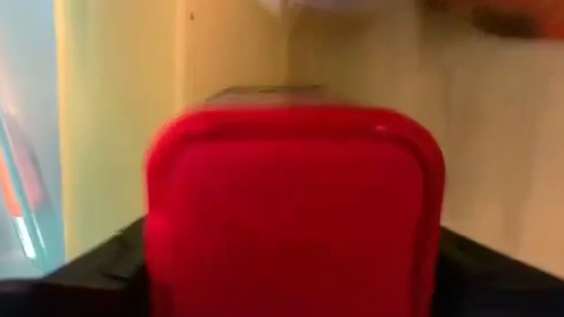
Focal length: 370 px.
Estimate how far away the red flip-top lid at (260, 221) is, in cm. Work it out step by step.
Physical span ≈ 4.8 cm
Edge pixels: (146, 221), (438, 221)
Span in the image = 438 - 146 = 292 px
Distance = focal length · physical span / span in the image = 370 · 4.8 / 292 = 6.1 cm
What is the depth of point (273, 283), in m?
0.06
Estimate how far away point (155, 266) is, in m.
0.06
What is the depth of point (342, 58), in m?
0.13
